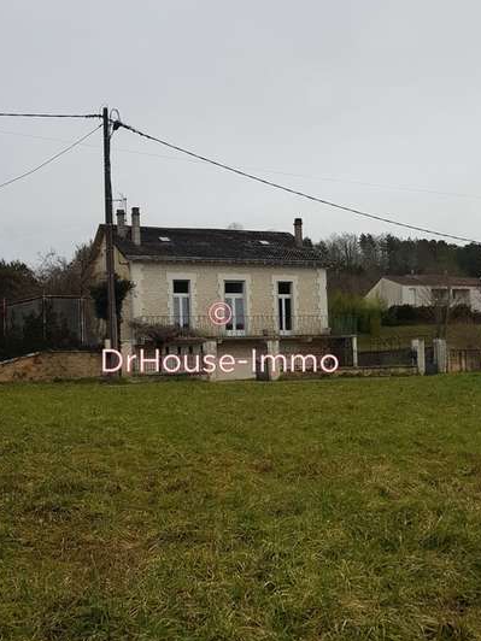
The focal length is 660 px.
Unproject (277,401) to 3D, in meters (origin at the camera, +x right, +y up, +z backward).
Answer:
(0.55, -1.20, -9.68)

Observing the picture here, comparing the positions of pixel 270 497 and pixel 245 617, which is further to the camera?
pixel 270 497

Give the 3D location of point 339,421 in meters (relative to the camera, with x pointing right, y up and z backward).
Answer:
(1.08, -1.11, -7.22)

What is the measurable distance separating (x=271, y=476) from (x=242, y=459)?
50 centimetres

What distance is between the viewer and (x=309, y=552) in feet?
10.9

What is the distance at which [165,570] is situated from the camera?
3113 millimetres

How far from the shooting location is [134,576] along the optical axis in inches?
120

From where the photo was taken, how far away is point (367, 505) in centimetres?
412

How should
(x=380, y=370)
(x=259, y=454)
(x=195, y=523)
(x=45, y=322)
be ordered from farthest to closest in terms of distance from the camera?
(x=380, y=370) → (x=45, y=322) → (x=259, y=454) → (x=195, y=523)

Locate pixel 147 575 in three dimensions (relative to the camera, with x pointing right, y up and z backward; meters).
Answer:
(-0.44, -1.20, -3.06)

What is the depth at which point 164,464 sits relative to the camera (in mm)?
5097

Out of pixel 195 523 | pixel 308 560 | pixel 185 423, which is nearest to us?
pixel 308 560

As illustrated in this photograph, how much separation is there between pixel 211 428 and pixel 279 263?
20277 mm

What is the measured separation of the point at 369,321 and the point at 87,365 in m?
21.6

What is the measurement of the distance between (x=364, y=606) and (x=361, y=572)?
37 cm

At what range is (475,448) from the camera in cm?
588

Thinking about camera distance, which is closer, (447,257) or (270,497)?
(270,497)

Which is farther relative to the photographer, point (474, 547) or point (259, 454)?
point (259, 454)

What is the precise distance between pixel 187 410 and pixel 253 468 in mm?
3299

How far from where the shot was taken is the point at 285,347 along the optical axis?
25.8 metres

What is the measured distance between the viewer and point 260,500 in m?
4.21

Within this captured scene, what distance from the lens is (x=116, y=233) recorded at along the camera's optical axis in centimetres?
2596

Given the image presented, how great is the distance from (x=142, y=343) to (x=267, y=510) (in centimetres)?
1983
